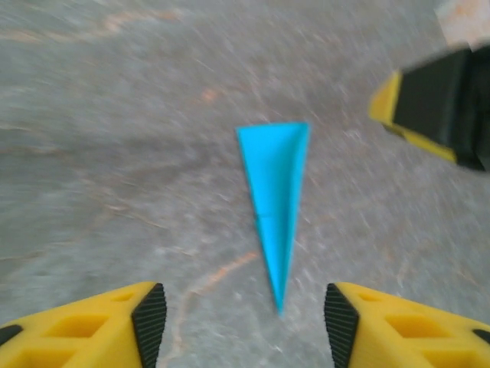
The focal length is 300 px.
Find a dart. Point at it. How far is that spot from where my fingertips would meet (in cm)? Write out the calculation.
Where the fingertips would meet: pixel (245, 296), depth ≈ 9.4 cm
Dart: pixel (276, 199), depth ≈ 30.5 cm
Ahead = object depth - fingertip depth = 30.5 - 9.4 = 21.1 cm
Right of the fingertips ≈ 3.4 cm
Down from the fingertips ≈ -2.0 cm
Distance = √(ahead² + right² + down²) = √(21.1² + 3.4² + (-2.0)²) = 21.5 cm
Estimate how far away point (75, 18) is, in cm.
27.5
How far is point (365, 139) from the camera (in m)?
0.412
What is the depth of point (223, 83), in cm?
33.0
